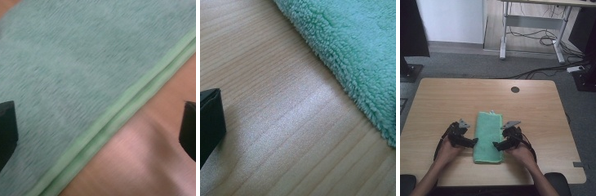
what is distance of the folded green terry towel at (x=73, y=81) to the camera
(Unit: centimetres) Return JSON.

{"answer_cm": 12.4}

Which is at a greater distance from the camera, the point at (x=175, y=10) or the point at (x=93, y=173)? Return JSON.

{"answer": "point at (x=175, y=10)"}

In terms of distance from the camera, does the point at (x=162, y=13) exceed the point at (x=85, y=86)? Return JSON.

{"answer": true}

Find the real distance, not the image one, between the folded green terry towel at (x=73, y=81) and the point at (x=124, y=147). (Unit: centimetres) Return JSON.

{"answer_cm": 5.5}

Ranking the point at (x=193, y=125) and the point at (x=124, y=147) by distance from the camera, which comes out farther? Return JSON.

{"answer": "point at (x=124, y=147)"}

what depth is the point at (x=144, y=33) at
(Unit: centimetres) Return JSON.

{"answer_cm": 14.0}

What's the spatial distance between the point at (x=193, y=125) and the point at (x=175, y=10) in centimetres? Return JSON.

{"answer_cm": 10.6}

